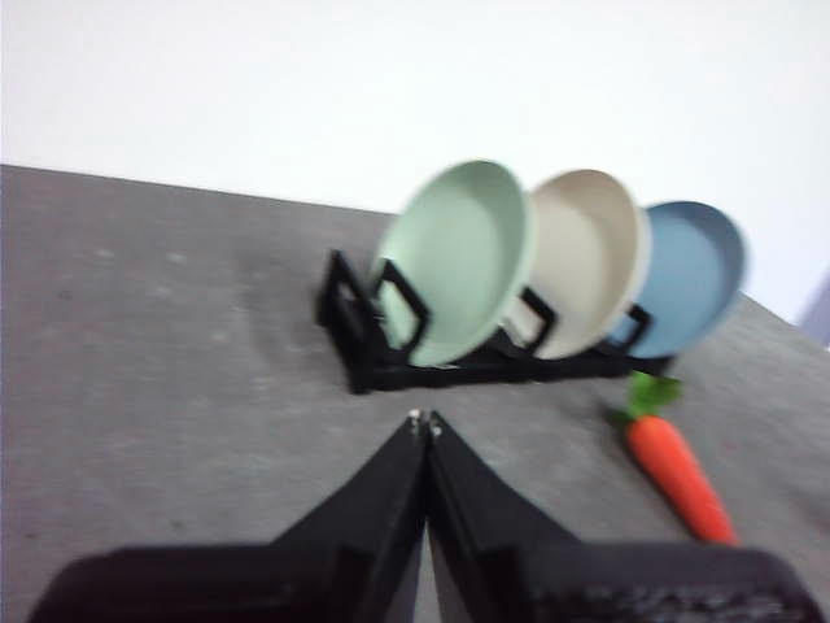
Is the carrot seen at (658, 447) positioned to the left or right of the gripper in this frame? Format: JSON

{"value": "right"}

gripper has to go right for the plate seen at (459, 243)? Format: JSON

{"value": true}

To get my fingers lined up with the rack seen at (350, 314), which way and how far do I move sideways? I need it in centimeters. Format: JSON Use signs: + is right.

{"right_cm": -7}

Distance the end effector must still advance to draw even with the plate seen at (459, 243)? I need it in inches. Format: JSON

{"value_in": 17}

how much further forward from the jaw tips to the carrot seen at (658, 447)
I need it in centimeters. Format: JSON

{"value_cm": 33}

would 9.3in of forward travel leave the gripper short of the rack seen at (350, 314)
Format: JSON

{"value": true}

